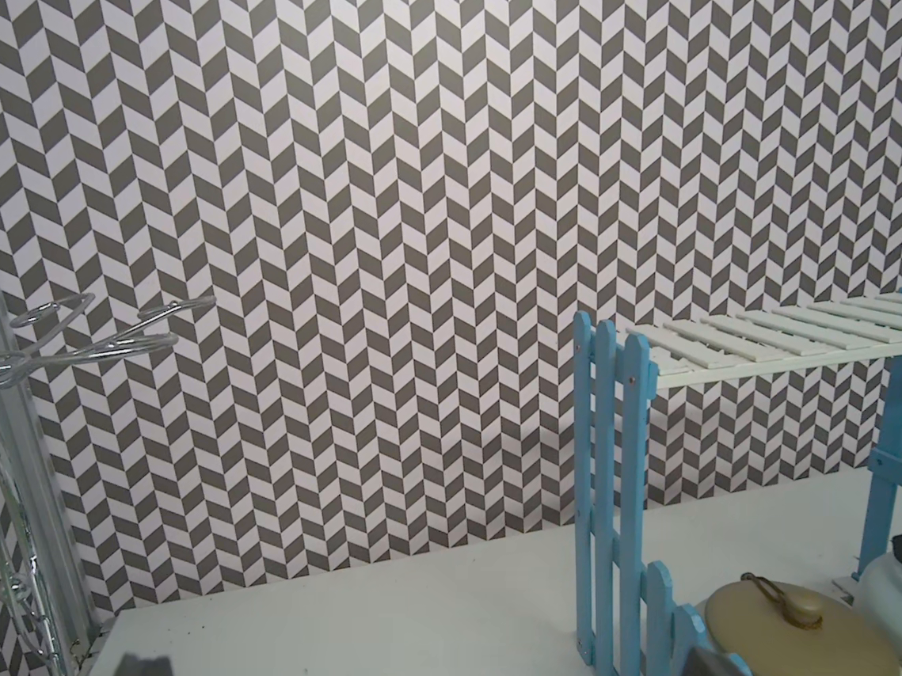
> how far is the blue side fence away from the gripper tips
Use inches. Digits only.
14.1
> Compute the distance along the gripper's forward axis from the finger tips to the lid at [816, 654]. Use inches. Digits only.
5.7
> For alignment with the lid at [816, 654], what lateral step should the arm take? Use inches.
9.8 to the right
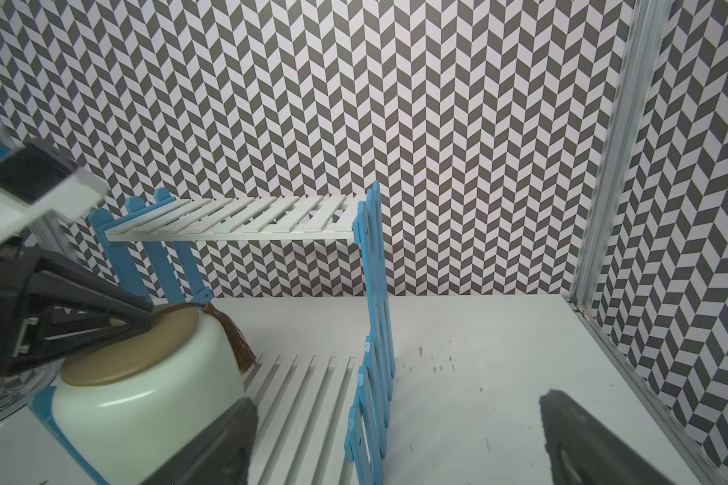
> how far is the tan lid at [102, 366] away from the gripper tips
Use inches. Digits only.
10.8
